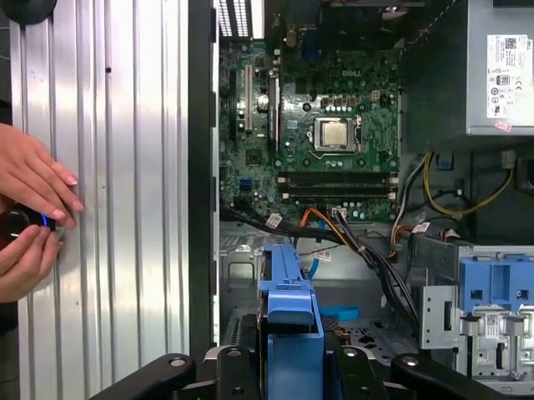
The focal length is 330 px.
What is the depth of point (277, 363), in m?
0.126
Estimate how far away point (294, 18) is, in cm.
39.0
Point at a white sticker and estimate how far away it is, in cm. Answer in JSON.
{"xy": [509, 62], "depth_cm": 30.9}
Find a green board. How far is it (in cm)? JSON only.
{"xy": [351, 87], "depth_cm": 44.9}
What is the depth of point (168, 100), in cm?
46.9
